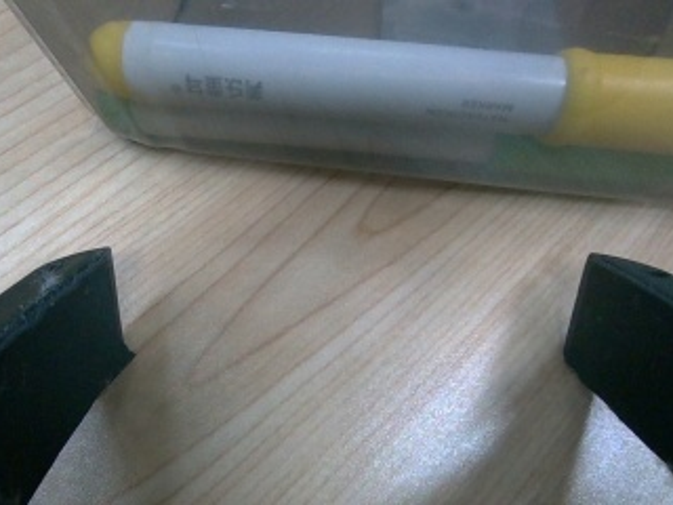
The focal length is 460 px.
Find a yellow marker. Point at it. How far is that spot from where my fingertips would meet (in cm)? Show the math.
Where the fingertips would meet: pixel (339, 283), depth ≈ 11.4 cm
Yellow marker: pixel (661, 106), depth ≈ 8.1 cm
Ahead = object depth − fingertip depth = 8.1 − 11.4 = -3.3 cm
Right of the fingertips ≈ 5.5 cm
Down from the fingertips ≈ -3.4 cm
Total distance = √(ahead² + right² + down²) = √((-3.3)² + 5.5² + (-3.4)²) = 7.3 cm
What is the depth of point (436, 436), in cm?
9.1
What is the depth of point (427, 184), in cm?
11.6
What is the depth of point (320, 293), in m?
0.103
